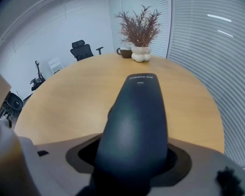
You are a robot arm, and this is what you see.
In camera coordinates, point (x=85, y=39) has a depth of 69 in.
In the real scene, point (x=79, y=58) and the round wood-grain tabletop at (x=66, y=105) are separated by 73 in, point to point.
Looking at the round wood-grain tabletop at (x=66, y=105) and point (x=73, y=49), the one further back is point (x=73, y=49).
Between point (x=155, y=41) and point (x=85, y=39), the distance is 94 in.
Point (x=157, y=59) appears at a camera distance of 16 in.
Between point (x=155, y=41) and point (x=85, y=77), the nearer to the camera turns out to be point (x=85, y=77).
